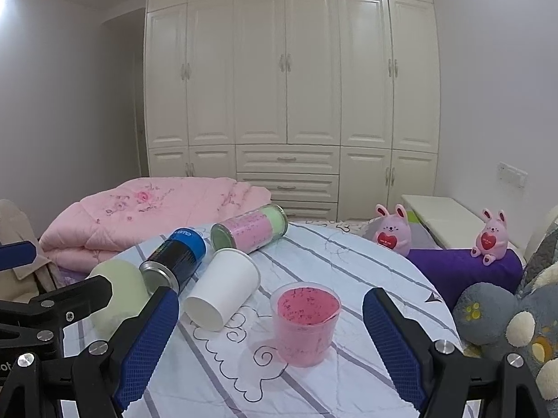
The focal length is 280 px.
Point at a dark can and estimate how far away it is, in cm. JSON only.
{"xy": [177, 259], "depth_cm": 35.9}
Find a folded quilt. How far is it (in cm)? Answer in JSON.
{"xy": [147, 211], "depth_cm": 112.9}
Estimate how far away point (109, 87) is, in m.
2.72
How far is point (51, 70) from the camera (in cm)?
181.9
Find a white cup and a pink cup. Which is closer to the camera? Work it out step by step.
White cup: at (222, 288), depth ≈ 30.0 cm
Pink cup: at (305, 327), depth ≈ 22.1 cm
Comparison: 22.1 < 30.0
Closer: pink cup
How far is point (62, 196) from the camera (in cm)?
226.1
